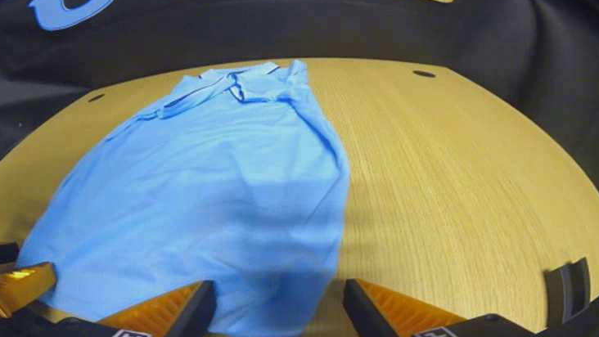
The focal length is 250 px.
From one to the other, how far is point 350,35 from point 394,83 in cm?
24.1

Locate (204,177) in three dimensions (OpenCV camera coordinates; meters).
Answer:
(-0.096, 0.008, 0.241)

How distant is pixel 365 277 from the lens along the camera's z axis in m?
0.151

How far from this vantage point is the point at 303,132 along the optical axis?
0.306 m

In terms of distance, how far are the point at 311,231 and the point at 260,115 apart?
0.741 feet

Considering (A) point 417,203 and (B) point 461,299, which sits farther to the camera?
(A) point 417,203

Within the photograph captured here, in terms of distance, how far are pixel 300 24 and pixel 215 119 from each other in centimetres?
43.0

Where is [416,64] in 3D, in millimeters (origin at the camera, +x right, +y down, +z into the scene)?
(372, -385, 634)

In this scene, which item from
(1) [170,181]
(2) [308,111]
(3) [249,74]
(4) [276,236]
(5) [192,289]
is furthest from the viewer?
(3) [249,74]

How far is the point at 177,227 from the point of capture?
0.621ft

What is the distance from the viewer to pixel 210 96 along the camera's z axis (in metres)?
0.420

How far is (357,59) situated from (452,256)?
2.082 ft

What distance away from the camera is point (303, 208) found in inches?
8.10

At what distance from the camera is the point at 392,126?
0.315 metres

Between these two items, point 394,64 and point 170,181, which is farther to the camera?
point 394,64

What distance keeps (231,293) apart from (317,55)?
69.0cm

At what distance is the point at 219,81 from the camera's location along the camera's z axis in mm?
464

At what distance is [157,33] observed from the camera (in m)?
0.500

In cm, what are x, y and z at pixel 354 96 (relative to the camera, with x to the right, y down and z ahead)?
(9.6, -14.3, 40.0)

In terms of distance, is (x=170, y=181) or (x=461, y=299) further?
(x=170, y=181)

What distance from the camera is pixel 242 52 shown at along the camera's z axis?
621 mm

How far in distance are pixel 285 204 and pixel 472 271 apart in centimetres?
17.9

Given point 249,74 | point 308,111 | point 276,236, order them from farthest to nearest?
point 249,74 > point 308,111 > point 276,236
